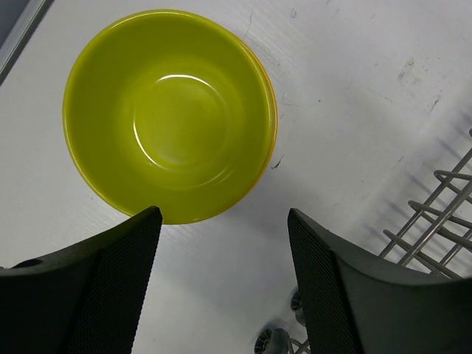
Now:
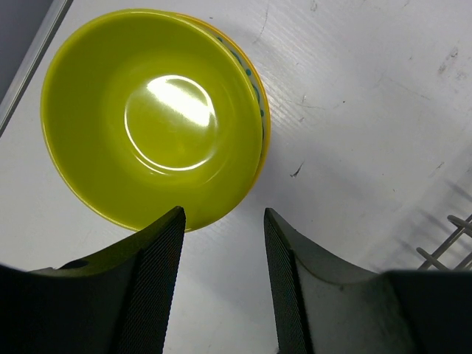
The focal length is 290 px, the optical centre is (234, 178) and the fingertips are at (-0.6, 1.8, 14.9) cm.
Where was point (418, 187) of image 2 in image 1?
[383, 178]
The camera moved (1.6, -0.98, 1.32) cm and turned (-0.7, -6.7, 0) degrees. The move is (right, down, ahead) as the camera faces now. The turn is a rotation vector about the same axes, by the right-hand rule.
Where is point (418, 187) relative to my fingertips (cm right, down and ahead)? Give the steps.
Match in image 1: (383, 178)
Lens distortion: small
Without the rotation = (383, 178) rotated by (0.7, 6.7, 0) degrees = (429, 174)
Parallax in y = 174 - 187 = -13 px
Pixels from centre = 174 - 178 = -4 px
Depth = (focal length * move down - pixels from centre * move ahead) / parallax = (290 * (-0.98) - (-4) * 1.32) / (-13) = (-284.2 - (-5.28)) / (-13) = -278.92 / (-13) = 21.5 cm
Right of the camera ≈ 13.8 cm
Down from the camera ≈ 0.7 cm
From the fingertips = (right, down, depth) - fingertips = (13.8, 0.7, 21.5) - (-0.6, 1.8, 14.9) = (14.4, -1.1, 6.6) cm
Between the fingers? no
